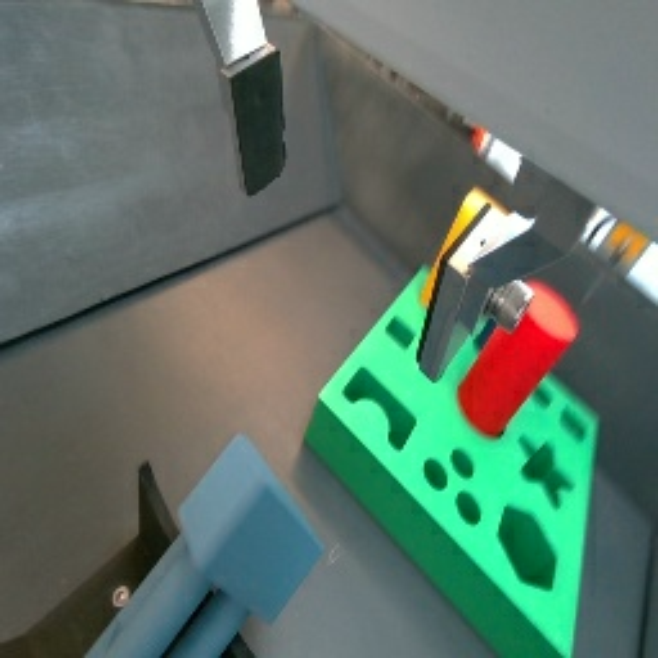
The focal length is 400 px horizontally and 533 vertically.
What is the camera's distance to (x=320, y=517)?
1.089 feet

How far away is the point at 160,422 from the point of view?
1.091 feet

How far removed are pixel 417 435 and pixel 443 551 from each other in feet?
0.233

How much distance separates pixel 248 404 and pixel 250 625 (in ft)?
0.460

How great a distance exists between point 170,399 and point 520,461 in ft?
1.042

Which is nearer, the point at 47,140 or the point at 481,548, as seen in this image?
the point at 481,548

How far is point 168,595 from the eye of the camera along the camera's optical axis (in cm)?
18.0

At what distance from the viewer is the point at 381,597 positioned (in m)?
0.312

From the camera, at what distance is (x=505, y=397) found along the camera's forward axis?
34.5 centimetres

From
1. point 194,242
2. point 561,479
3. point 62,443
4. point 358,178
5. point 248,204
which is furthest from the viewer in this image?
point 358,178

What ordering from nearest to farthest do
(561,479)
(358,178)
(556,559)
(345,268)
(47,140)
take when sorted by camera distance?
(556,559) → (47,140) → (561,479) → (345,268) → (358,178)

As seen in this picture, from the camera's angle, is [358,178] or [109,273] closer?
[109,273]

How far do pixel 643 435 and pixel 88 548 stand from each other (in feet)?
1.771

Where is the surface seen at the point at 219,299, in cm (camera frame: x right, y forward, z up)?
(-10.9, 42.9, 2.4)

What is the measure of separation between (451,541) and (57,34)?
466 millimetres

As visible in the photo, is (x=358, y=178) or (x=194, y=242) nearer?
(x=194, y=242)

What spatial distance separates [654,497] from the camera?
441 millimetres

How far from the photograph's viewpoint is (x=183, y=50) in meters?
0.440

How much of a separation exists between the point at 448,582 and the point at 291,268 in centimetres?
30.6

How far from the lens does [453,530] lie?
304mm

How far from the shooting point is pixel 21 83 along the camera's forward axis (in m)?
0.337

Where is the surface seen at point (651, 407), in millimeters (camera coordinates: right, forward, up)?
(357, 430, -64)

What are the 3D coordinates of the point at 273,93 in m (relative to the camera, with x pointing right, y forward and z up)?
(-0.018, 0.148, 0.065)
